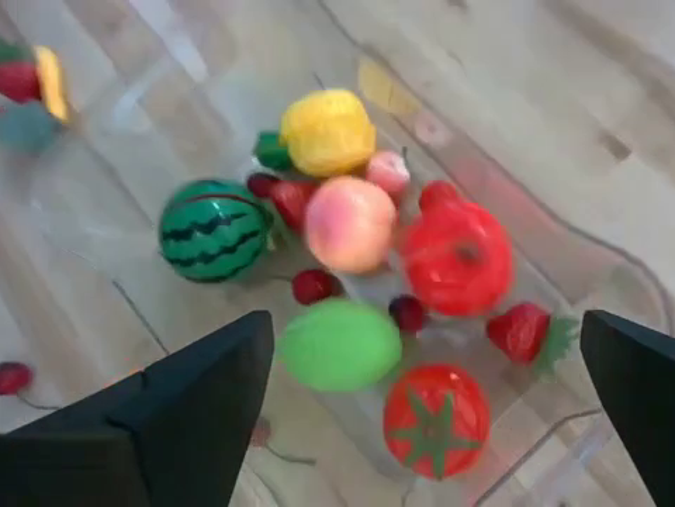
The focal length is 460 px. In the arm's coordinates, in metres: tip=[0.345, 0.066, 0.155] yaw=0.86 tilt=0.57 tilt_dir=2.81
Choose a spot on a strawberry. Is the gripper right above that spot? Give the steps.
Strawberry: pixel (516, 328)
Where the gripper would land: (481, 331)
Gap right in the picture ~ 0.019 m
Gap up in the picture ~ 0.001 m
Picture right, in the arm's axes = (cos(yaw), sin(yaw)) = (cos(0.86), sin(0.86)) = (0.652, 0.758)
Picture up, in the arm's axes = (-sin(yaw), cos(yaw)) = (-0.758, 0.652)
Move = gap right * picture right + gap up * picture up = 0.019 * (0.652, 0.758) + 0.001 * (-0.758, 0.652) = (0.012, 0.015) m
Goal = tip + move = (0.345, 0.066) + (0.012, 0.015) = (0.357, 0.081) m
Distance to move = sqrt(0.012**2 + 0.015**2) = 0.019 m
Lined up (within 0.02 m)? 0.019 < 0.02, so yes
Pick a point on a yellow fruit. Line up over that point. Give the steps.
Yellow fruit: pixel (329, 133)
Where the gripper would land: (481, 331)
Gap right in the picture ~ -0.079 m
Gap up in the picture ~ 0.110 m
Picture right, in the arm's axes = (cos(yaw), sin(yaw)) = (cos(0.86), sin(0.86)) = (0.652, 0.758)
Picture up, in the arm's axes = (-sin(yaw), cos(yaw)) = (-0.758, 0.652)
Move = gap right * picture right + gap up * picture up = -0.079 * (0.652, 0.758) + 0.110 * (-0.758, 0.652) = (-0.135, 0.012) m
Goal = tip + move = (0.345, 0.066) + (-0.135, 0.012) = (0.210, 0.078) m
Distance to move = sqrt((-0.135)**2 + 0.012**2) = 0.136 m
Lined up before moving (within 0.02 m)? 0.136 >= 0.02, so no
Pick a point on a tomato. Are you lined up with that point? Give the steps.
Tomato: pixel (435, 409)
Where the gripper would land: (481, 331)
Gap right in the picture ~ -0.021 m
Gap up in the picture ~ -0.037 m
Picture right, in the arm's axes = (cos(yaw), sin(yaw)) = (cos(0.86), sin(0.86)) = (0.652, 0.758)
Picture up, in the arm's axes = (-sin(yaw), cos(yaw)) = (-0.758, 0.652)
Move = gap right * picture right + gap up * picture up = -0.021 * (0.652, 0.758) + (-0.037) * (-0.758, 0.652) = (0.014, -0.040) m
Goal = tip + move = (0.345, 0.066) + (0.014, -0.040) = (0.359, 0.026) m
Distance to move = sqrt(0.014**2 + (-0.040)**2) = 0.042 m
Lined up (within 0.02 m)? 0.042 >= 0.02, so no
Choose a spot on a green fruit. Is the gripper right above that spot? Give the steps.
Green fruit: pixel (341, 342)
Where the gripper would land: (481, 331)
Gap right in the picture ~ -0.069 m
Gap up in the picture ~ -0.006 m
Picture right, in the arm's axes = (cos(yaw), sin(yaw)) = (cos(0.86), sin(0.86)) = (0.652, 0.758)
Picture up, in the arm's axes = (-sin(yaw), cos(yaw)) = (-0.758, 0.652)
Move = gap right * picture right + gap up * picture up = -0.069 * (0.652, 0.758) + (-0.006) * (-0.758, 0.652) = (-0.040, -0.056) m
Goal = tip + move = (0.345, 0.066) + (-0.040, -0.056) = (0.305, 0.010) m
Distance to move = sqrt((-0.040)**2 + (-0.056)**2) = 0.069 m
Lined up (within 0.02 m)? 0.069 >= 0.02, so no
